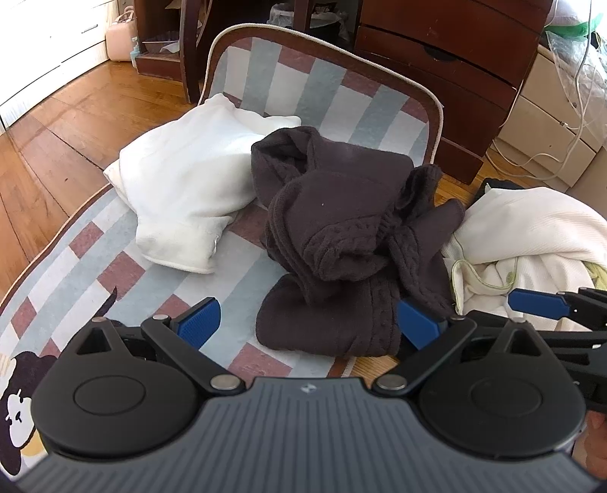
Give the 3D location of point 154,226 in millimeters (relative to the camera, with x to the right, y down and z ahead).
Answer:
(-219, -21, 361)

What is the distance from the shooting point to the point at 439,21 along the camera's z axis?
356 mm

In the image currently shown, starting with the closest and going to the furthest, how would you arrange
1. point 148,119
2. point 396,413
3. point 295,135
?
1. point 396,413
2. point 295,135
3. point 148,119

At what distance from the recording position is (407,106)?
19.23 inches

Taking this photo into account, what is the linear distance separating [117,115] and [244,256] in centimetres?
64.3

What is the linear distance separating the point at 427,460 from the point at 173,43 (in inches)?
45.88

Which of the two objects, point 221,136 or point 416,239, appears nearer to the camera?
point 416,239

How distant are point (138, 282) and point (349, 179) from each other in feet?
1.12

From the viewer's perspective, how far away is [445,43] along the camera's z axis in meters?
0.39

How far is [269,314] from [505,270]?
0.32 meters

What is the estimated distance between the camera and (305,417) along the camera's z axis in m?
0.05

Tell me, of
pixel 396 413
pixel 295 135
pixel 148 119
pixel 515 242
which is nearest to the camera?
pixel 396 413

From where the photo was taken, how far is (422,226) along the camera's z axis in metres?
0.36

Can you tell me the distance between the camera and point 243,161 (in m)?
0.43

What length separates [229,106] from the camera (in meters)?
0.50

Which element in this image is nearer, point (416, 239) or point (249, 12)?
point (416, 239)

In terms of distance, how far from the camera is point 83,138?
0.57m

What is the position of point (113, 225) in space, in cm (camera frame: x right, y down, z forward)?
(-35.1, -2.9, 41.9)

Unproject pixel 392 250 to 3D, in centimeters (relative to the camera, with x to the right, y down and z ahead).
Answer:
(10.9, 1.2, 35.7)

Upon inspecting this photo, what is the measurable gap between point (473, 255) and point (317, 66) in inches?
16.38

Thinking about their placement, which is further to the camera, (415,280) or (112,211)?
(112,211)

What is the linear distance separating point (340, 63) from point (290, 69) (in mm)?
96

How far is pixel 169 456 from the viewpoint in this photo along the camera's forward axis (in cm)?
3.6
